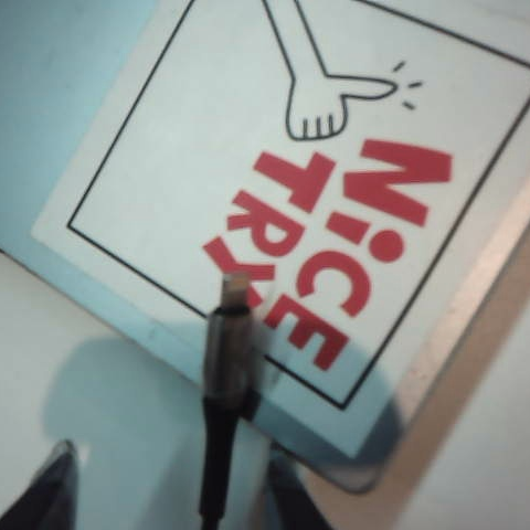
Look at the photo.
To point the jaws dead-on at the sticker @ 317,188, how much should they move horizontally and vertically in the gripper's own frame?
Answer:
30 millimetres right, 42 millimetres up
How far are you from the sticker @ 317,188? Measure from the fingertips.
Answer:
roughly 63 millimetres
